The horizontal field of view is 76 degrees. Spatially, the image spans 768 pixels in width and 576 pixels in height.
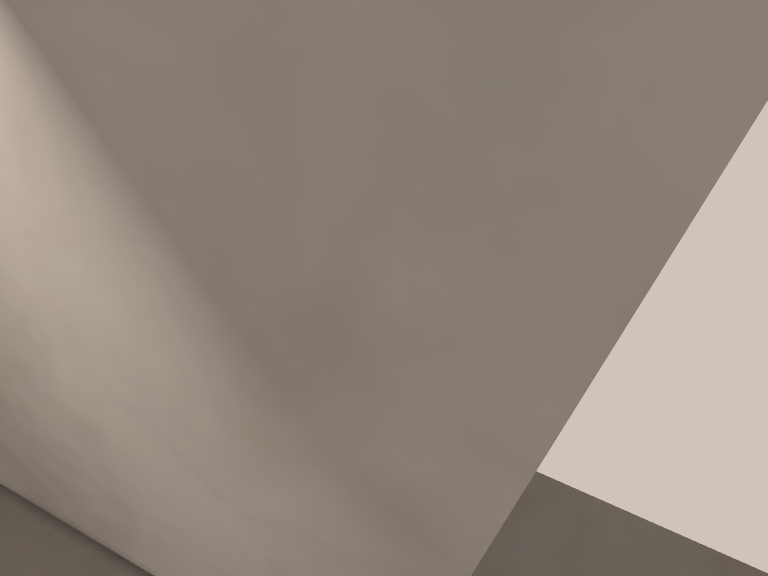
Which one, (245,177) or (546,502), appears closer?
(245,177)

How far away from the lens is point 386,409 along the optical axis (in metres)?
0.639

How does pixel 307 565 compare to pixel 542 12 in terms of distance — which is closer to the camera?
pixel 542 12

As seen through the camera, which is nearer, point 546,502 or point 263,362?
point 263,362

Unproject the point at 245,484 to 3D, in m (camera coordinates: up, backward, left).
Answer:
(-0.380, -0.952, 0.268)

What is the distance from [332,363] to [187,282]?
22.5 centimetres

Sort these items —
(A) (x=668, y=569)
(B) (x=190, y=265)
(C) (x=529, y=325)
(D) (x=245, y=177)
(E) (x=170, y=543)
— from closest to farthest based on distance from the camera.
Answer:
(C) (x=529, y=325), (D) (x=245, y=177), (B) (x=190, y=265), (E) (x=170, y=543), (A) (x=668, y=569)

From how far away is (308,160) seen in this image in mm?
470

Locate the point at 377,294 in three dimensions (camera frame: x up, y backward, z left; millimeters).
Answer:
(-7, -531, 7)

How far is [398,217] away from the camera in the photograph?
18.31 inches

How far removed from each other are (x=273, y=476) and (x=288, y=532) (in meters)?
0.196

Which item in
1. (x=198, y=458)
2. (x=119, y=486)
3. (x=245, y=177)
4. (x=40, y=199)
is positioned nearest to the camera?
(x=245, y=177)

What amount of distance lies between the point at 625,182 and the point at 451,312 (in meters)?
0.205

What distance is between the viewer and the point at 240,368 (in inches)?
28.56

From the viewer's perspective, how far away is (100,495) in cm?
139.9

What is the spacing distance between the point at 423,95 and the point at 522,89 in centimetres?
7.7

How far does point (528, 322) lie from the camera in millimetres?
473

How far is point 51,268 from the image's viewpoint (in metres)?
0.785

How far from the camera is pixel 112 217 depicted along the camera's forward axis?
645 millimetres

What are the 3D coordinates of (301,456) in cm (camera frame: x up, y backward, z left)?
(-27.4, -80.0, 13.4)

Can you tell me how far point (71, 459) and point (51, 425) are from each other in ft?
0.489

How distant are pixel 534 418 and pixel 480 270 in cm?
19.4

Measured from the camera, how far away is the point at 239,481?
3.133 ft
